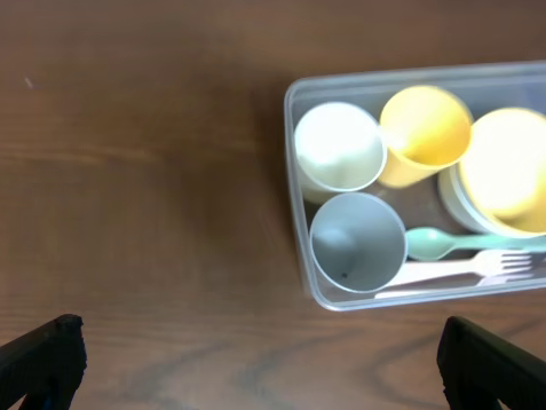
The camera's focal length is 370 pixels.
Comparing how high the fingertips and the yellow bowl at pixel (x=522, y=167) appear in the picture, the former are lower.
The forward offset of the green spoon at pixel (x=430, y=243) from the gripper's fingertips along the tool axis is 24.5 cm.
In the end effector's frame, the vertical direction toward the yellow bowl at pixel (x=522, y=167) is down.
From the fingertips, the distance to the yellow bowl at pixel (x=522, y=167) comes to 38.2 cm.
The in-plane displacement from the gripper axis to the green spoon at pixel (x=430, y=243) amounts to 17.4 cm right and 12.5 cm down.
